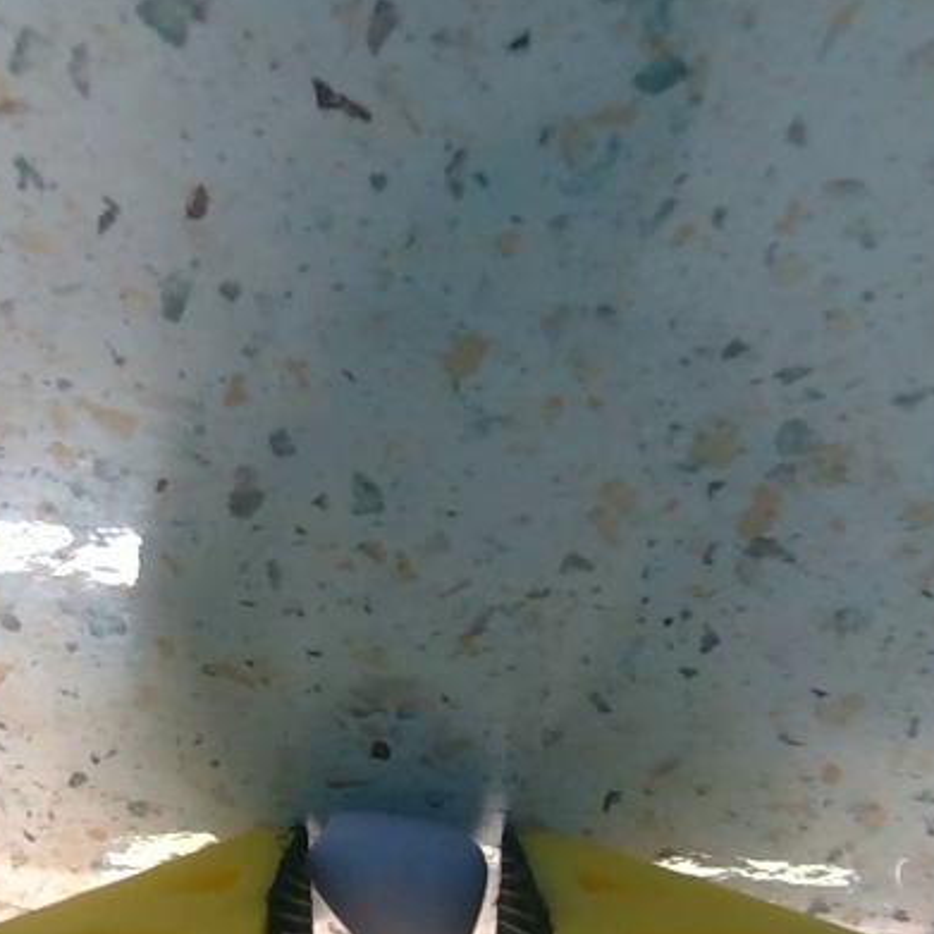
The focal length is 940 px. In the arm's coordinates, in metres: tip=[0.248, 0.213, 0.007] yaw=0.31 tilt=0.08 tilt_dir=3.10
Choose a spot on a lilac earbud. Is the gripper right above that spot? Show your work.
Lilac earbud: at (392, 906)
Going straight down, the gripper lands at: (404, 877)
Offset right in the picture ~ -0.001 m
Offset up in the picture ~ 0.003 m
Picture right, in the arm's axes = (cos(yaw), sin(yaw)) = (cos(0.31), sin(0.31)) = (0.952, 0.305)
Picture up, in the arm's axes = (-sin(yaw), cos(yaw)) = (-0.305, 0.952)
Move = offset right * picture right + offset up * picture up = -0.001 * (0.952, 0.305) + 0.003 * (-0.305, 0.952) = (-0.002, 0.003) m
Goal = tip + move = (0.248, 0.213) + (-0.002, 0.003) = (0.246, 0.216) m
Distance to move = sqrt((-0.002)**2 + 0.003**2) = 0.004 m
Lined up (within 0.02 m)? 0.004 < 0.02, so yes
